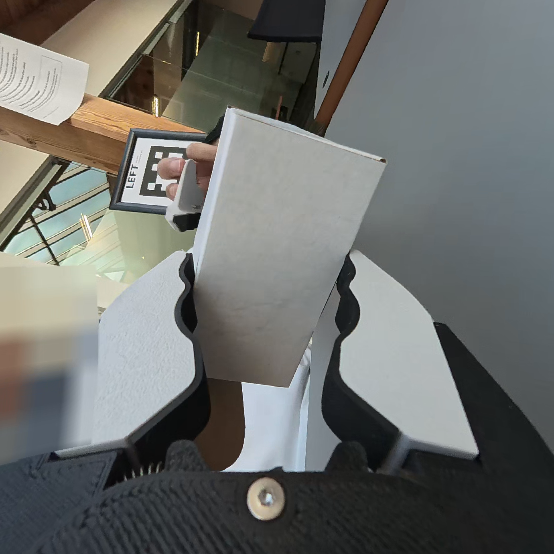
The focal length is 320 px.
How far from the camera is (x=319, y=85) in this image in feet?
2.546

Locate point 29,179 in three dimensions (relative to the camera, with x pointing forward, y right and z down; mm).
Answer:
(2297, -1822, -720)

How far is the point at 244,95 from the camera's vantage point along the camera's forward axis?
3.884 m

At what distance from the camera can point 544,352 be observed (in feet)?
0.484

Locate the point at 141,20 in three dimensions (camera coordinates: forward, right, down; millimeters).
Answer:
(3833, -1660, -3131)

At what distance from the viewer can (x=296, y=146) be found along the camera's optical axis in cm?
10.0

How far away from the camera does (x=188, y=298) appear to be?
10.1 cm

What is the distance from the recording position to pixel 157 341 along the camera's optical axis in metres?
0.082

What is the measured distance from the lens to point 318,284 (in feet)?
0.408

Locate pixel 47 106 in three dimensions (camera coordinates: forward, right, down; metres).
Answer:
(0.971, -0.715, -0.531)

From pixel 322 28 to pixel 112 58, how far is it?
3.271 m

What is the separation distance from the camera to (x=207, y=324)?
124 millimetres

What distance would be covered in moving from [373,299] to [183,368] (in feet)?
0.192

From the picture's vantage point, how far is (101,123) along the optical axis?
1.015 meters

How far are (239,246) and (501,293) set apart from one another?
14.8cm

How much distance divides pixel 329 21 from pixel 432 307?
39.37 inches

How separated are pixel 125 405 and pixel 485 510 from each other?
0.221ft

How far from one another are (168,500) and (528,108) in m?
0.251
